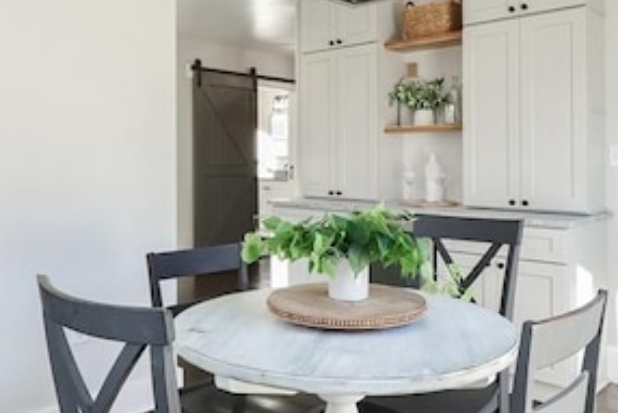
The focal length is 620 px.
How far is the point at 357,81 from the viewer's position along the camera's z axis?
173 inches

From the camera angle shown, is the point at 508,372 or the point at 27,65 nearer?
the point at 508,372

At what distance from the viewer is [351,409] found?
183cm

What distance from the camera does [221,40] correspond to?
21.6ft

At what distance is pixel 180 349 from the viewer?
146 centimetres

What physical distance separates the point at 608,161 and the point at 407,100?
4.27 feet

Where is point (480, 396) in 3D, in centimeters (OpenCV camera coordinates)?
(53, 59, 203)

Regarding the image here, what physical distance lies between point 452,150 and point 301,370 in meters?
3.22

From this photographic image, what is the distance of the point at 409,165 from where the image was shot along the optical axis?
444 centimetres

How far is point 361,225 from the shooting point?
1.71m

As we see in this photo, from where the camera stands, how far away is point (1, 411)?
2549 millimetres

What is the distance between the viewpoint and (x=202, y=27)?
5.91 meters

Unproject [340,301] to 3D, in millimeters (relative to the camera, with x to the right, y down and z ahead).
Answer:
(84, 263, 1804)

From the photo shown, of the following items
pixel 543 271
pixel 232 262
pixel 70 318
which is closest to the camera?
pixel 70 318

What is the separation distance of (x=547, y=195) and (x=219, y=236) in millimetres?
4088

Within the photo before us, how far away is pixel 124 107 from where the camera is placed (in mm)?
2833

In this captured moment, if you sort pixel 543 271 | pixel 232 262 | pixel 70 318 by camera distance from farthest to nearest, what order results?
pixel 543 271 > pixel 232 262 > pixel 70 318

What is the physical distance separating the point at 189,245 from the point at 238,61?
2190 millimetres

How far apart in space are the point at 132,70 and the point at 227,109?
4097mm

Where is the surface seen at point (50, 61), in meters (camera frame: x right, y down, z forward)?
(-1.10, -0.62, 2.56)

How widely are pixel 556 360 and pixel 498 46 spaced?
2.78 metres

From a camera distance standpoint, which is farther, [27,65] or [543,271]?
[543,271]

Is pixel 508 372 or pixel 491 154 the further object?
pixel 491 154
